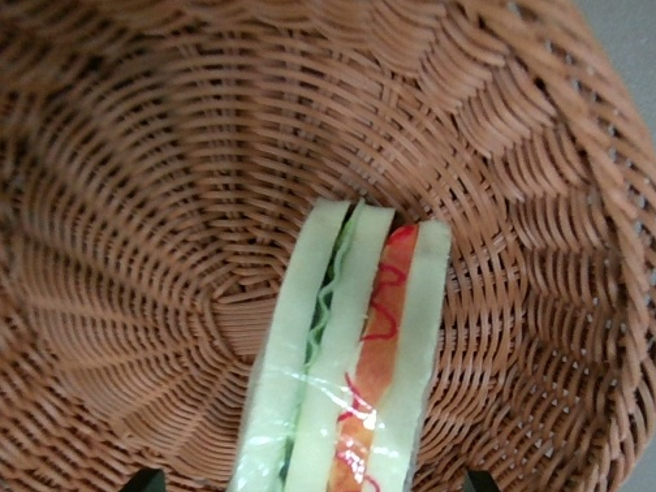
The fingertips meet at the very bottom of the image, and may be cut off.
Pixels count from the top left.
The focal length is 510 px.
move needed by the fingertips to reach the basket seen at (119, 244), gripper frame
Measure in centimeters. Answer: 8.2 left, 7.4 up, 5.0 forward
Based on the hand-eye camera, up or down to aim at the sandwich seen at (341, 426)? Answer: up
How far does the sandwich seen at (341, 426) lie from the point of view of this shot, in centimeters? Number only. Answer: 14.7
